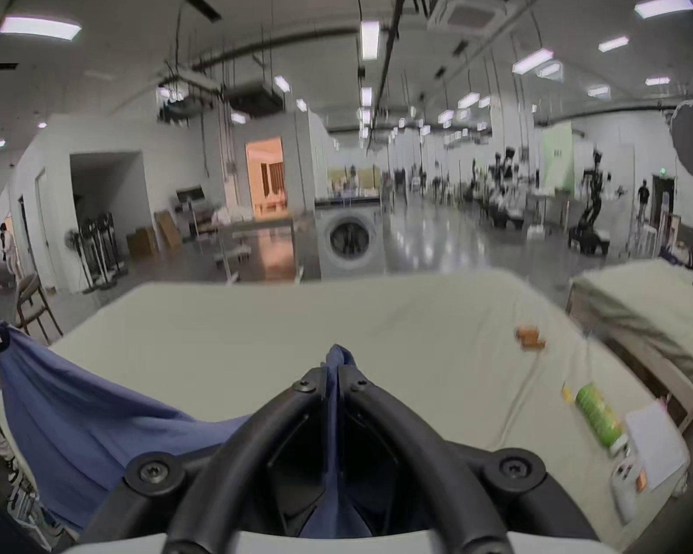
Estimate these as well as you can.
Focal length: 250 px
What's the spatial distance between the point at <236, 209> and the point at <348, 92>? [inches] It's about 285.5 in.
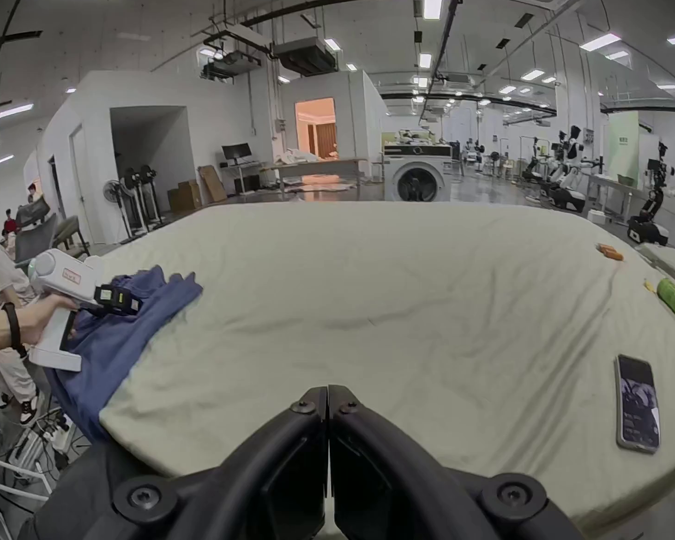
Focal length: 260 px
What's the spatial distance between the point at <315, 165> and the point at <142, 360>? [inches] It's about 85.3 in.
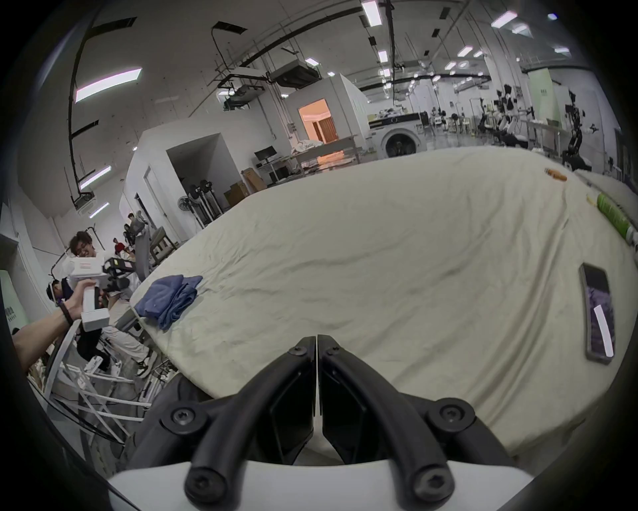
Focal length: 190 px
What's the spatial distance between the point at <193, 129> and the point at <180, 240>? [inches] It's about 123.7 in.
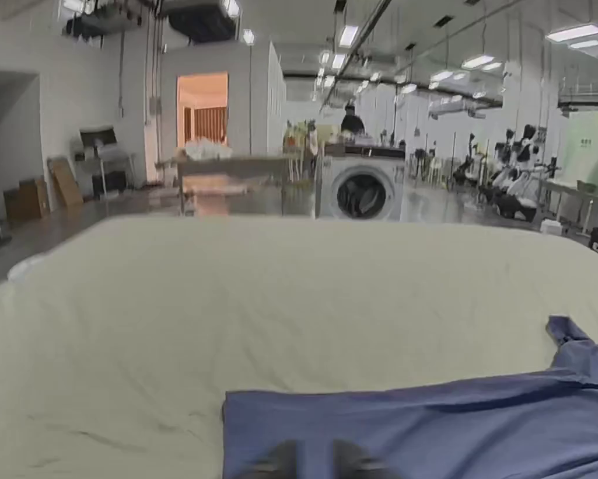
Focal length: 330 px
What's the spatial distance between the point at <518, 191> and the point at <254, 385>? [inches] It's about 219.0 in.
